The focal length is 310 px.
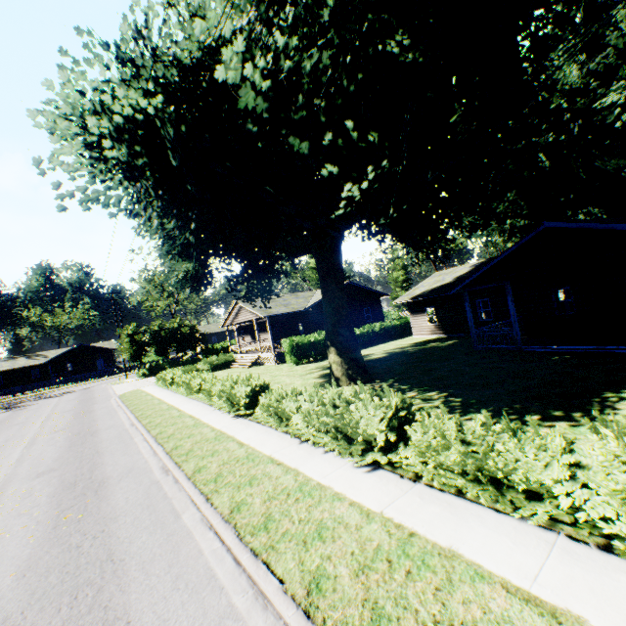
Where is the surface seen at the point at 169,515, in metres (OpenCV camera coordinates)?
(-3.05, 4.32, 6.66)

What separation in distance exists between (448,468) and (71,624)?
612 centimetres

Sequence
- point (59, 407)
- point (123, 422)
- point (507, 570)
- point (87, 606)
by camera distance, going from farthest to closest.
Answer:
point (59, 407) → point (123, 422) → point (87, 606) → point (507, 570)

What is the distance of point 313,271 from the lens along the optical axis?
4769 centimetres

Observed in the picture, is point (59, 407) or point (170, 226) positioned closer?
point (170, 226)

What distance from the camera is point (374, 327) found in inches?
1192

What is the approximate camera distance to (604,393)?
877cm

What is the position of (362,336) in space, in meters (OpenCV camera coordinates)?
(4.59, 2.23, 29.09)

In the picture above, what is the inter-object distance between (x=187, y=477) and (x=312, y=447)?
332 cm

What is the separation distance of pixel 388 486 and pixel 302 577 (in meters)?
2.41

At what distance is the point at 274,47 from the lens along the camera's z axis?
25.9ft

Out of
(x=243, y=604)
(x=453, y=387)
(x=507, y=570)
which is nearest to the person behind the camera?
(x=507, y=570)

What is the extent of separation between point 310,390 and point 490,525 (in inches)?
451

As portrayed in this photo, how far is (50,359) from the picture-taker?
2185 inches

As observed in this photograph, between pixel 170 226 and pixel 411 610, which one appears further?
pixel 170 226

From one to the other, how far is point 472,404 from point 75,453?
48.9ft

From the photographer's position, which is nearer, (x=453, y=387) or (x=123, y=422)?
(x=453, y=387)

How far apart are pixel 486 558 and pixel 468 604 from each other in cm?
76

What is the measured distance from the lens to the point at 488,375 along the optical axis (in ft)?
41.6

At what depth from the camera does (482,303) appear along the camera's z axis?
3356cm

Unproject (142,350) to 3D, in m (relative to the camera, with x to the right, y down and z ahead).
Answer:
(-21.37, 4.71, 39.19)

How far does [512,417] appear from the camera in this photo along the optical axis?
8.36 metres

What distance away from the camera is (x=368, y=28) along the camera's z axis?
11703 millimetres
